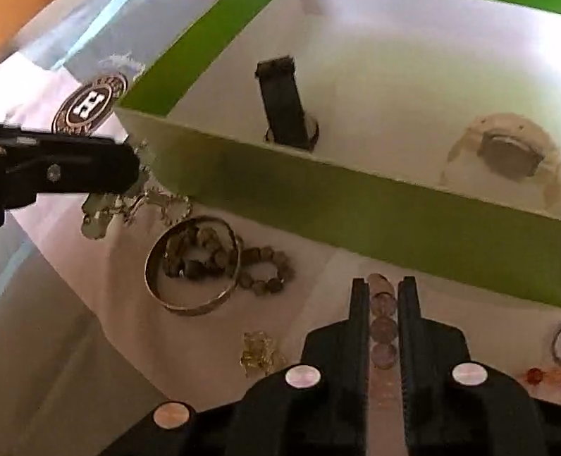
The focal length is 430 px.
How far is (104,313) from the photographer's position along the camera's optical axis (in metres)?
0.236

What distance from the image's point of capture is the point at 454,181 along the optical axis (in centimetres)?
22.3

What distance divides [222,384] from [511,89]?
25.2 cm

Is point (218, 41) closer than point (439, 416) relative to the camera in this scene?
No

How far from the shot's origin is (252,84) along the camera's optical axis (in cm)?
30.9

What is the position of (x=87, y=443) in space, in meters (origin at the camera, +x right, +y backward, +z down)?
(-0.110, -0.198, 0.115)

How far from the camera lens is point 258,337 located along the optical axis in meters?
0.208

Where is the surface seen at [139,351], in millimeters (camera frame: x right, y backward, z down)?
(-78, -219, 66)

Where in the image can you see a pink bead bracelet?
(383, 330)

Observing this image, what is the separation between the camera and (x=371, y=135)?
0.256 metres

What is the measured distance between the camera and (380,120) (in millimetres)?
261

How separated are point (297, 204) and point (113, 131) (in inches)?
7.80

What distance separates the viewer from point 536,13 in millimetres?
236

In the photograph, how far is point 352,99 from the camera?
10.85 inches

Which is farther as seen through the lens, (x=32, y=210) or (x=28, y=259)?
(x=32, y=210)

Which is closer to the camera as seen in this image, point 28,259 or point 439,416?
point 439,416

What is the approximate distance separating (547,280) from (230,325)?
0.151 meters

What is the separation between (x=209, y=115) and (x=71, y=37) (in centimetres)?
28.8
